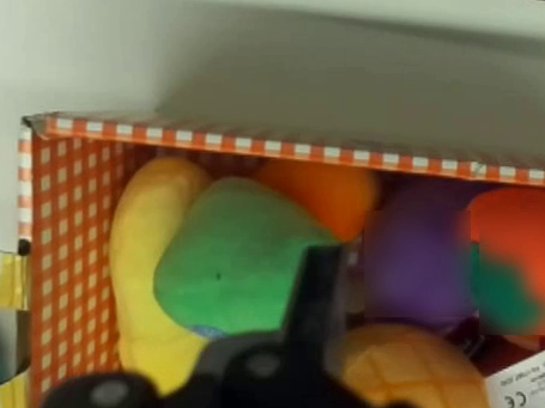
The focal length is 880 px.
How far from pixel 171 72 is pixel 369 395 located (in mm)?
185

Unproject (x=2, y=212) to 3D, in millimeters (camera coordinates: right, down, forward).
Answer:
(-132, 3, 464)

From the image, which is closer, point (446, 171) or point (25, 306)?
point (446, 171)

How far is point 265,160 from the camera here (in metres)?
0.411

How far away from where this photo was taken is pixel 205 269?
33.1 cm

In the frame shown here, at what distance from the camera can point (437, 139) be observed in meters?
0.418

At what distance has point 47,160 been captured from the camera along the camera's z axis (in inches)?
13.52

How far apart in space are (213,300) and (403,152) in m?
0.090

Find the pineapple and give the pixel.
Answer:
(422, 387)

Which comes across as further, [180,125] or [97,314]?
[97,314]

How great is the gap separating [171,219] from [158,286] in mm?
37

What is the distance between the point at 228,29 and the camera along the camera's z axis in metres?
0.415

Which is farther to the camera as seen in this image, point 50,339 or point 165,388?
point 165,388

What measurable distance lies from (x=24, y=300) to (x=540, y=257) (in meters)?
0.193

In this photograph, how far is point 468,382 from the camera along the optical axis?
334 millimetres

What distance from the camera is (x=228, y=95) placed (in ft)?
1.396

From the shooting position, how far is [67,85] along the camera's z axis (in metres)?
0.436

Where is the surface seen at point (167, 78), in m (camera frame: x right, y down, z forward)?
(-0.049, -0.060, 0.427)
